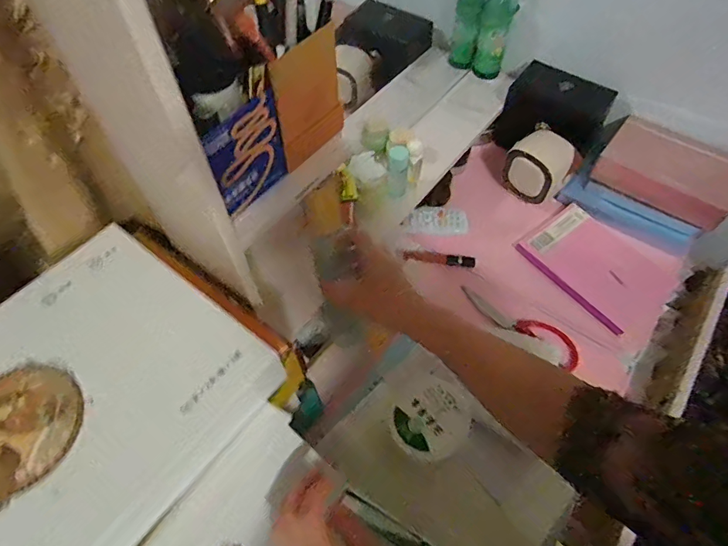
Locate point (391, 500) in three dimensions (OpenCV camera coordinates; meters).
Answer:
(0.029, 0.246, 0.494)

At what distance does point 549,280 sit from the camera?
684mm

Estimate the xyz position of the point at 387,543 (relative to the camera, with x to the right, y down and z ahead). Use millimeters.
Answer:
(24, 282, 475)

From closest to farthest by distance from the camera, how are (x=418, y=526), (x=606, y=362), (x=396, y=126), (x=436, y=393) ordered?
1. (x=418, y=526)
2. (x=436, y=393)
3. (x=606, y=362)
4. (x=396, y=126)

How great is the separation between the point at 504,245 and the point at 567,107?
0.266 m

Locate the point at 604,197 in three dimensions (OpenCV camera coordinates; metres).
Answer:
(0.392, -0.123, 0.743)

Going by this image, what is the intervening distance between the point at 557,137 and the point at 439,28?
0.312 meters

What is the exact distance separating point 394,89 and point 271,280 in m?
0.404

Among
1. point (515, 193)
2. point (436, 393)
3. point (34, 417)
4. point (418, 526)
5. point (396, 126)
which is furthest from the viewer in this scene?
point (515, 193)

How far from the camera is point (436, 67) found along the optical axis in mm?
827

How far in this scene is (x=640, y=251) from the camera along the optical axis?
716 mm

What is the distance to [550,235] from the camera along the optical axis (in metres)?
0.728

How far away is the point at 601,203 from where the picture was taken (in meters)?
0.745

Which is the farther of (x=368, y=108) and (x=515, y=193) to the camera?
(x=515, y=193)

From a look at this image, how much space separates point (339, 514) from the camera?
48.4 centimetres

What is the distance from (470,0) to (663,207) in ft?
1.481

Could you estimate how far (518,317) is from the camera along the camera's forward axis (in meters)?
0.665

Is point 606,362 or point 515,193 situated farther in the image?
point 515,193

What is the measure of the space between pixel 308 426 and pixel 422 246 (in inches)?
13.24

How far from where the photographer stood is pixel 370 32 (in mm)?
910

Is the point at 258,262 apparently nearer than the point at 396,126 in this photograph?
Yes

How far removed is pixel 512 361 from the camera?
1.404 feet

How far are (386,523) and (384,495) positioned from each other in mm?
26
